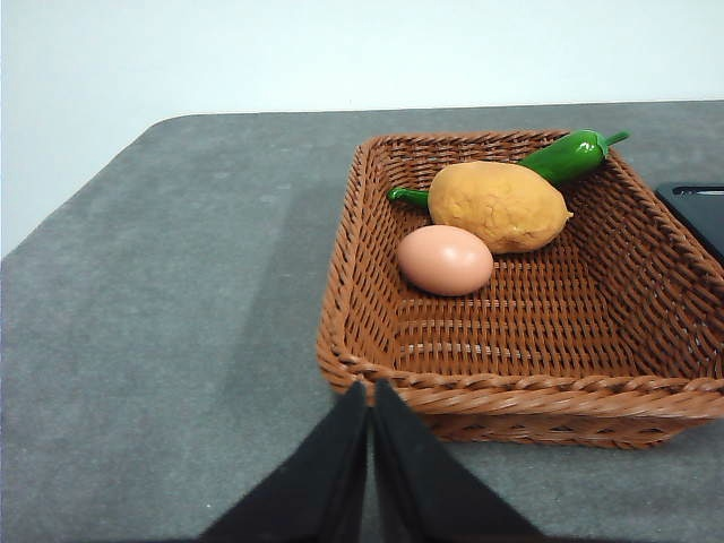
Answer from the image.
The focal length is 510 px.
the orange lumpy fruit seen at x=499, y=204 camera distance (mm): 329
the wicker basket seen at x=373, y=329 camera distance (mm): 270
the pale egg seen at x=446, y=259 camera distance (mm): 304
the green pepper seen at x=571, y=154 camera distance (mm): 372
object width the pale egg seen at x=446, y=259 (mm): 59
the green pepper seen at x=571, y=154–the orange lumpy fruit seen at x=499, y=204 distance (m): 0.086
